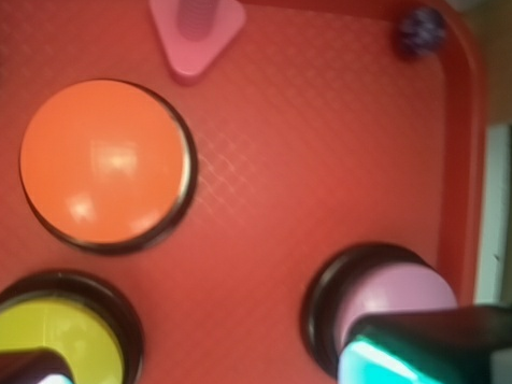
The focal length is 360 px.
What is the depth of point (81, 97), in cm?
15.3
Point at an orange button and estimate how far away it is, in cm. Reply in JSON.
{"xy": [109, 157], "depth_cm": 15.7}
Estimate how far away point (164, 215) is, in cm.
16.6
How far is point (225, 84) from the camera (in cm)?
19.2
